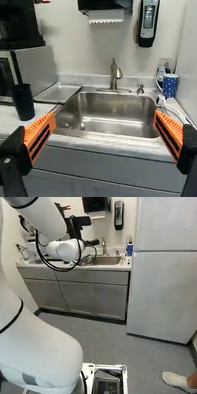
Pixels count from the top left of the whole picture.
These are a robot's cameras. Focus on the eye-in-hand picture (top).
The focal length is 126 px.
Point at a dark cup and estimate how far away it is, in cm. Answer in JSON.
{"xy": [22, 102], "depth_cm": 58.3}
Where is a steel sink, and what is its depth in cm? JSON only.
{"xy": [112, 112], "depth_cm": 93.4}
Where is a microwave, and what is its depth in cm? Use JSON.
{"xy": [38, 67], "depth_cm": 82.2}
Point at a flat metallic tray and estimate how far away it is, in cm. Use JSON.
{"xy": [57, 92], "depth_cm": 92.1}
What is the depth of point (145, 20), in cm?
76.1
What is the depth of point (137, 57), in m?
0.933
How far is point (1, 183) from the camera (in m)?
0.106
